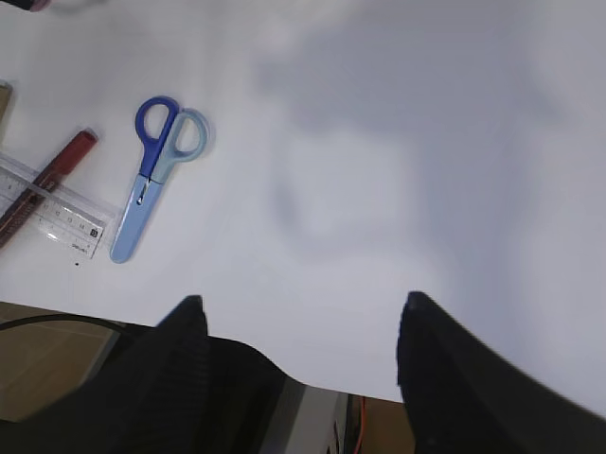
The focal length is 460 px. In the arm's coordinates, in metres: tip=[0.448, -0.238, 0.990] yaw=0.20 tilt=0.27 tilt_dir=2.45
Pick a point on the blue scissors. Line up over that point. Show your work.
Blue scissors: pixel (151, 175)
Where the gripper would land: (345, 185)
Error right in the image ≈ -0.133 m
Error up in the image ≈ 0.004 m
Image right, in the arm's axes = (cos(yaw), sin(yaw)) = (cos(0.20), sin(0.20)) = (0.980, 0.199)
Image up, in the arm's axes = (-sin(yaw), cos(yaw)) = (-0.199, 0.980)
Move = error right × image right + error up × image up = -0.133 × (0.980, 0.199) + 0.004 × (-0.199, 0.980) = (-0.131, -0.023) m
New position = tip + move = (0.448, -0.238) + (-0.131, -0.023) = (0.317, -0.261) m
Length of the move = √((-0.131)² + (-0.023)²) = 0.133 m
Lined up to begin with (within 0.02 m)? 0.133 ≥ 0.02, so no
